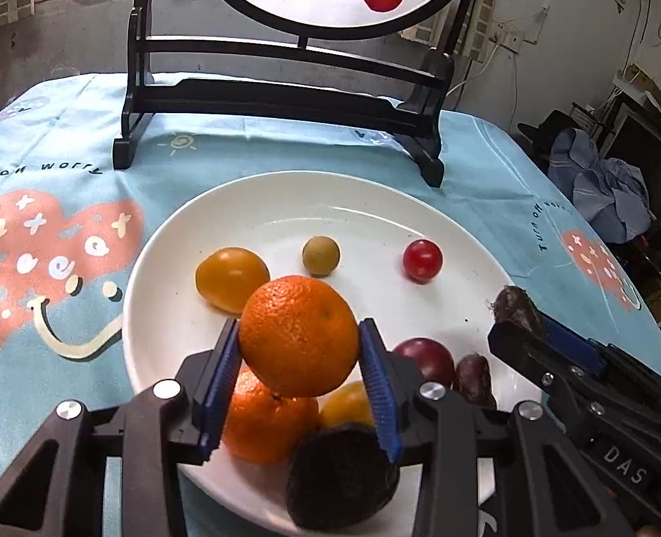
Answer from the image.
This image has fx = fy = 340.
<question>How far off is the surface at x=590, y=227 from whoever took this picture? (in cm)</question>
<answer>Roughly 43.1 cm.</answer>
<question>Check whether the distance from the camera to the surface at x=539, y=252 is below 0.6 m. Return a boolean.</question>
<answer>True</answer>
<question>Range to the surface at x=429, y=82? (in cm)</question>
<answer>Roughly 35.1 cm.</answer>
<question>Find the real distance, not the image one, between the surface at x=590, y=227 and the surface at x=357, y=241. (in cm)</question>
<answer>Roughly 44.1 cm.</answer>
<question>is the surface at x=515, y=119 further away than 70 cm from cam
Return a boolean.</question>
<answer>True</answer>
